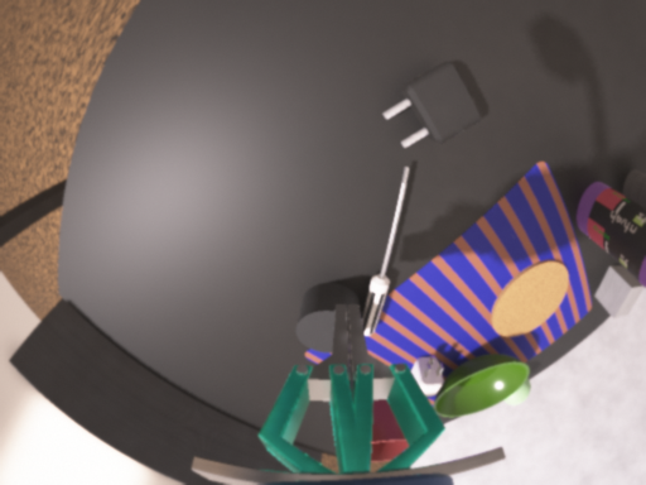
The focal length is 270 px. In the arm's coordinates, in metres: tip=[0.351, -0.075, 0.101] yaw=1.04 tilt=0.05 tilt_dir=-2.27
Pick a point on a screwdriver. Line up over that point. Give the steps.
Screwdriver: at (381, 281)
Spot straight below the gripper: (346, 264)
Error right in the picture: about 0.025 m
Error up in the picture: about -0.005 m
Picture right, in the arm's axes = (cos(yaw), sin(yaw)) = (cos(1.04), sin(1.04)) = (0.506, 0.862)
Picture up, in the arm's axes = (-sin(yaw), cos(yaw)) = (-0.862, 0.506)
Move = error right * picture right + error up * picture up = 0.025 * (0.506, 0.862) + (-0.005) * (-0.862, 0.506) = (0.017, 0.019) m
New position = tip + move = (0.351, -0.075) + (0.017, 0.019) = (0.368, -0.056) m
Distance to move = sqrt(0.017^2 + 0.019^2) = 0.025 m
Lined up before the move (within 0.02 m)? 0.025 >= 0.02, so no
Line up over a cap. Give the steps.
Cap: at (322, 315)
Spot straight below the gripper: (346, 264)
Error right in the picture: about -0.014 m
Error up in the picture: about -0.021 m
Picture right, in the arm's axes = (cos(yaw), sin(yaw)) = (cos(1.04), sin(1.04)) = (0.506, 0.862)
Picture up, in the arm's axes = (-sin(yaw), cos(yaw)) = (-0.862, 0.506)
Move = error right * picture right + error up * picture up = -0.014 * (0.506, 0.862) + (-0.021) * (-0.862, 0.506) = (0.011, -0.023) m
New position = tip + move = (0.351, -0.075) + (0.011, -0.023) = (0.362, -0.098) m
Distance to move = sqrt(0.011^2 + (-0.023)^2) = 0.025 m
Lined up before the move (within 0.02 m)? 0.025 >= 0.02, so no
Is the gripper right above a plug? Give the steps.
Plug: at (425, 378)
Spot straight below the gripper: (346, 264)
Error right in the picture: about 0.082 m
Error up in the picture: about -0.110 m
Picture right, in the arm's axes = (cos(yaw), sin(yaw)) = (cos(1.04), sin(1.04)) = (0.506, 0.862)
Picture up, in the arm's axes = (-sin(yaw), cos(yaw)) = (-0.862, 0.506)
Move = error right * picture right + error up * picture up = 0.082 * (0.506, 0.862) + (-0.110) * (-0.862, 0.506) = (0.136, 0.015) m
New position = tip + move = (0.351, -0.075) + (0.136, 0.015) = (0.487, -0.060) m
Distance to move = sqrt(0.136^2 + 0.015^2) = 0.137 m
Lined up (within 0.02 m)? 0.137 >= 0.02, so no
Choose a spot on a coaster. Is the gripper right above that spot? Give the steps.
Coaster: at (530, 298)
Spot straight below the gripper: (346, 264)
Error right in the picture: about 0.178 m
Error up in the picture: about -0.034 m
Picture right, in the arm's axes = (cos(yaw), sin(yaw)) = (cos(1.04), sin(1.04)) = (0.506, 0.862)
Picture up, in the arm's axes = (-sin(yaw), cos(yaw)) = (-0.862, 0.506)
Move = error right * picture right + error up * picture up = 0.178 * (0.506, 0.862) + (-0.034) * (-0.862, 0.506) = (0.119, 0.136) m
New position = tip + move = (0.351, -0.075) + (0.119, 0.136) = (0.470, 0.061) m
Distance to move = sqrt(0.119^2 + 0.136^2) = 0.181 m
Lined up (within 0.02 m)? 0.181 >= 0.02, so no
